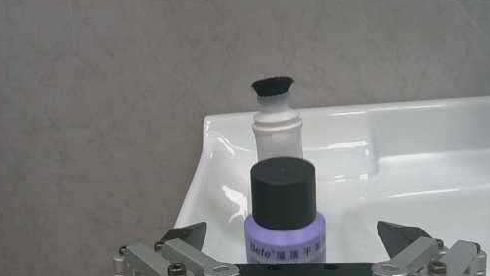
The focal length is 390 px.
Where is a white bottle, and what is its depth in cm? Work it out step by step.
Position in the image: (277, 126)
Endpoints: (253, 119), (299, 117)
Apparent span = √((299 - 253)² + (119 - 117)²) = 46 px
True span ≈ 3.6 cm
Distance from the camera = focal length × true span / apparent span = 390 × 3.6 / 46 = 30.5 cm
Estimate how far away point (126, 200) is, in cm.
56.3
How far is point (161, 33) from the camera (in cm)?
48.8
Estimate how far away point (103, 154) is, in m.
0.538
